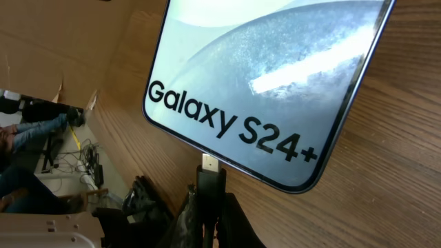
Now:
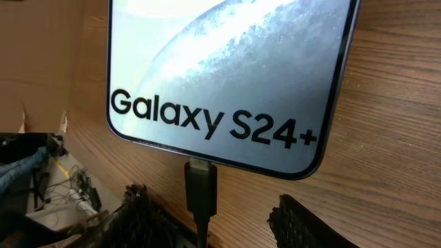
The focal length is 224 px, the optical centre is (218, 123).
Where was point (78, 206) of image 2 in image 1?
[82, 178]
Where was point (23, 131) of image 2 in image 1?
[56, 100]
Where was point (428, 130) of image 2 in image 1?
out of view
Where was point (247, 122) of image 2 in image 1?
moved
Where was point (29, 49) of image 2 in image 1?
[80, 29]
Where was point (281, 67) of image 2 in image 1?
moved
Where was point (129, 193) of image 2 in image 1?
[138, 184]
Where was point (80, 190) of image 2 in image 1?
[88, 164]
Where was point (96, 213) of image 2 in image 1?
[96, 189]
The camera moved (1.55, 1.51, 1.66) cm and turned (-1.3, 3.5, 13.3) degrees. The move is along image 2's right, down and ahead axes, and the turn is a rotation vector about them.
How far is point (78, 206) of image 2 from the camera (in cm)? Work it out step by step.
In image 1: (82, 178)
Lens distortion: small
With the camera's turn undone = (82, 178) rotated by (1.3, -3.5, -13.3) degrees = (80, 207)
Disparity in x = 80 - 78 = 2 px, too small to triangulate
Depth by eye ≈ 239.3 cm
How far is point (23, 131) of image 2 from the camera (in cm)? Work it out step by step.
In image 1: (56, 100)
Lens distortion: small
With the camera's turn undone = (56, 100) rotated by (1.3, -3.5, -13.3) degrees = (33, 135)
Disparity in x = 33 - 23 = 10 px
Pixels from centre = 33 - 218 = -185 px
Depth = (focal length · move right - pixels from centre · move ahead) / disparity = (224 · 1.55 - (-185) · 1.66) / 10 = (347.2 - (-307.1)) / 10 = 654.3 / 10 = 65.4 cm
